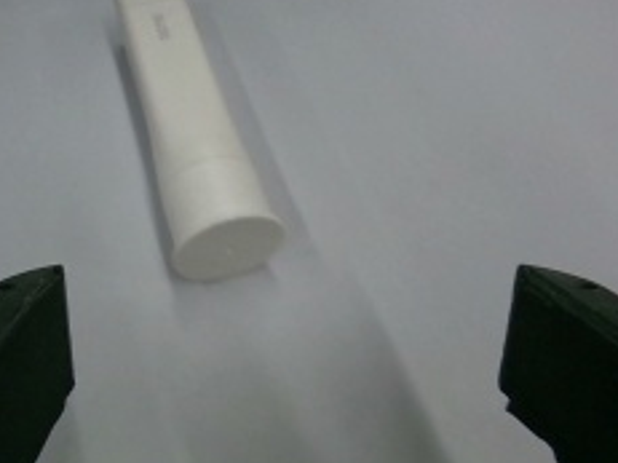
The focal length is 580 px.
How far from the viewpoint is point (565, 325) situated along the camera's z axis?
8.4 cm

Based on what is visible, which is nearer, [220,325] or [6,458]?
[6,458]

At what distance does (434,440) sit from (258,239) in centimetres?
6.0

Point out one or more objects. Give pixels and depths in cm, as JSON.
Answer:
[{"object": "tube", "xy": [193, 140], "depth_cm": 13.9}]

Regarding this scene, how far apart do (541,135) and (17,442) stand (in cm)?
16.5

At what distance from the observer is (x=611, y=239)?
0.167 meters

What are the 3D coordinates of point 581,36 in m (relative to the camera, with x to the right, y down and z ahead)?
(0.090, -0.065, 0.209)

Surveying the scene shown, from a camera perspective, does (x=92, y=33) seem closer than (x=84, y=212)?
No

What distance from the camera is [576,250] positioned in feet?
0.539

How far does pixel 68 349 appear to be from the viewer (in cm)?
9.1

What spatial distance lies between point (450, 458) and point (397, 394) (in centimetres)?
1.8

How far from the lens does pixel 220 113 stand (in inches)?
5.75

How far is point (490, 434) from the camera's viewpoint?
0.135 meters

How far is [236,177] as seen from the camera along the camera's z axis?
0.132 meters

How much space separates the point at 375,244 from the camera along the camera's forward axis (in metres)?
0.156

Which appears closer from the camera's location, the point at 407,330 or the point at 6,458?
the point at 6,458

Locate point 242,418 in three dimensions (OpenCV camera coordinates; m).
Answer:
(-0.015, 0.042, 0.128)

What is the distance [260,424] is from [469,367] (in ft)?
0.170
